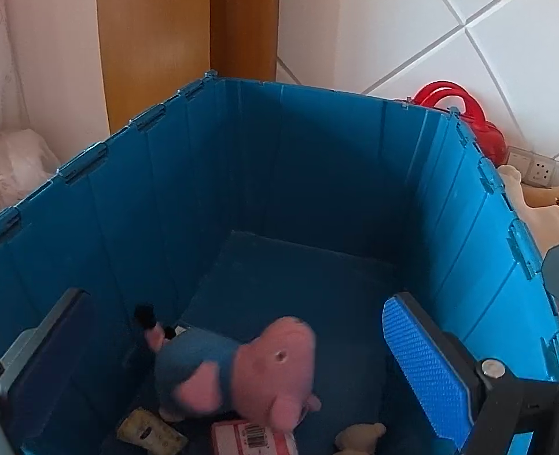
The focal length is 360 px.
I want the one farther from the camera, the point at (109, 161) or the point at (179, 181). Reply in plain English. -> That's the point at (179, 181).
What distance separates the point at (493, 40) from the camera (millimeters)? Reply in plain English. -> The point at (493, 40) sits about 624 mm away.
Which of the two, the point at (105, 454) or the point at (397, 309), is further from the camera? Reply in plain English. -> The point at (105, 454) lies farther out.
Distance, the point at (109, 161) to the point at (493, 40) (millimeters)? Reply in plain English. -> It's about 818 mm.
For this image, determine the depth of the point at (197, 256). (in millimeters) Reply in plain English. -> 547 mm.
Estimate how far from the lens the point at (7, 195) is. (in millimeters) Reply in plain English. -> I'd estimate 926 mm.
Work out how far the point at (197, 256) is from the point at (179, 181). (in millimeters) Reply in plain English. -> Around 143 mm, point to point.
